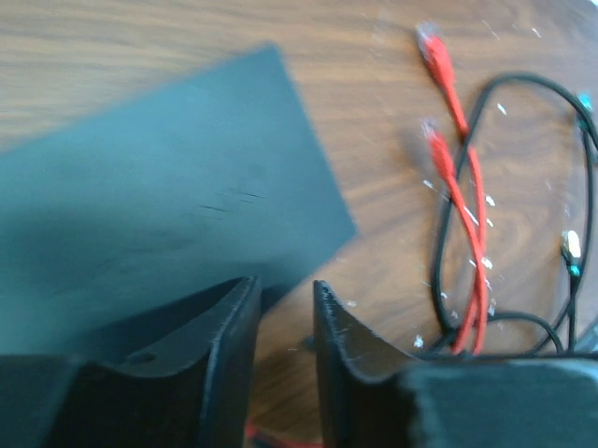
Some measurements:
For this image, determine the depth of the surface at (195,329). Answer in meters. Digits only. 0.092
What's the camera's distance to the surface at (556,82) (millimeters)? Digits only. 386
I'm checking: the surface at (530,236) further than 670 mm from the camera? nope
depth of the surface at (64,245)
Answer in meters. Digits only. 0.127
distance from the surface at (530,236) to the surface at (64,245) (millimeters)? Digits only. 388
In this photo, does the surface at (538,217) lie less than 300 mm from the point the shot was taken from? nope
